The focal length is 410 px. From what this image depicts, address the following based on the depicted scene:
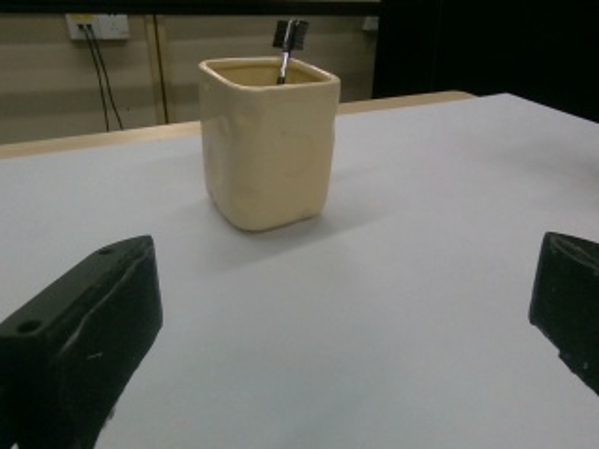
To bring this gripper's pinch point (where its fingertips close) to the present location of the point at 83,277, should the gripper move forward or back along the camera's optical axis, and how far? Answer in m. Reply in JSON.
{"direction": "back", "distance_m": 0.040}

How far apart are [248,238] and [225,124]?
85 millimetres

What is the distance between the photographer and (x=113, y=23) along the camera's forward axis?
1.260m

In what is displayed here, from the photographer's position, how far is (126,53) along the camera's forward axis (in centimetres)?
133.1

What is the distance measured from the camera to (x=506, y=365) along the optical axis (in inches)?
8.54

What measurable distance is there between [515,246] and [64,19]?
1372 millimetres

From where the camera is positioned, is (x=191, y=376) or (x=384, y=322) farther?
(x=384, y=322)

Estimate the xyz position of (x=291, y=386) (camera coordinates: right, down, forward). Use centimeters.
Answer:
(-0.4, 8.0, 20.0)

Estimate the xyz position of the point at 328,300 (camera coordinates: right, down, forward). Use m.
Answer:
(0.018, 0.047, 0.251)

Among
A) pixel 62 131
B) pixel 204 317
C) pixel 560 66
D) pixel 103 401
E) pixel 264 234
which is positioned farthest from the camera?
pixel 62 131

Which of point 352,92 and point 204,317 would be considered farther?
point 352,92

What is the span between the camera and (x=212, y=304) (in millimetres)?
243

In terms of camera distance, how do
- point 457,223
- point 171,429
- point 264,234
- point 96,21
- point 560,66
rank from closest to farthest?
point 171,429
point 264,234
point 457,223
point 560,66
point 96,21

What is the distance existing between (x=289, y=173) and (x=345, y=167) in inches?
5.64

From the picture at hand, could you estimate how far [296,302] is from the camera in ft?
0.814

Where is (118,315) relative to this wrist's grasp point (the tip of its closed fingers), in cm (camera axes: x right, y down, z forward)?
(-4.5, 0.9, -3.8)

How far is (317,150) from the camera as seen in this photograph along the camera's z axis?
288 mm

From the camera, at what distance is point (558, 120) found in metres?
0.598

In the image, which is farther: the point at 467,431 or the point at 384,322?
the point at 384,322

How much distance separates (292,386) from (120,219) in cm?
19.3

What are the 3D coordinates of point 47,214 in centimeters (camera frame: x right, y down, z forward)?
(-19.3, -0.8, 31.2)

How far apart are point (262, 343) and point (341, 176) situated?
0.706 ft

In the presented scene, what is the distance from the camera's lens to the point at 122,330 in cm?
7.6

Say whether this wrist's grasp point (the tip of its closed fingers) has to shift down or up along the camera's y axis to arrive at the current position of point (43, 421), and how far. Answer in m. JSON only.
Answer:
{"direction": "down", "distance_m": 0.022}

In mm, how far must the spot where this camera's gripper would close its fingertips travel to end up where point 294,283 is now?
153

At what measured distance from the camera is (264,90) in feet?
0.800

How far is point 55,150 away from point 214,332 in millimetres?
347
